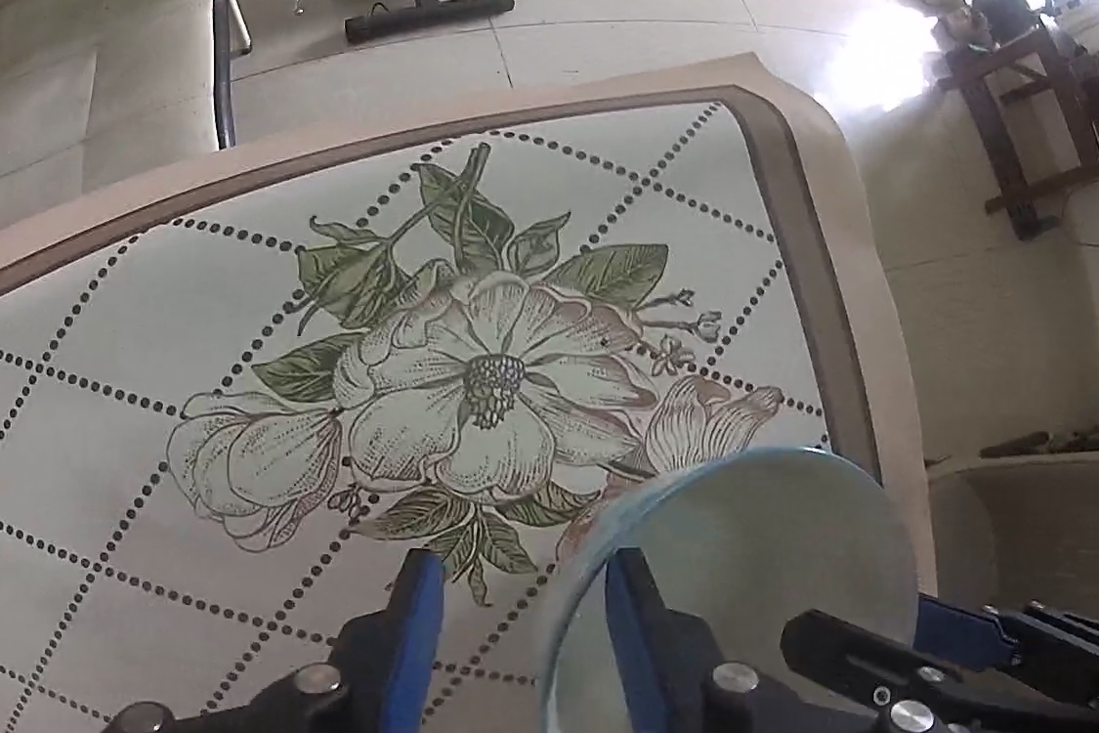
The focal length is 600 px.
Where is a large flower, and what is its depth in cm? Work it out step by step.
Position in the image: (486, 384)
Opposite edges: (353, 422), (621, 354)
Apparent span = sqrt((621 - 353)^2 + (422 - 354)^2) = 276 px
Real span ≈ 8.6 cm
Distance from the camera = focal length * real span / apparent span = 600 * 8.6 / 276 = 18.7 cm
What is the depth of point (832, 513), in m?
0.142
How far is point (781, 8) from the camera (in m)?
1.060
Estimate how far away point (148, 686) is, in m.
0.157
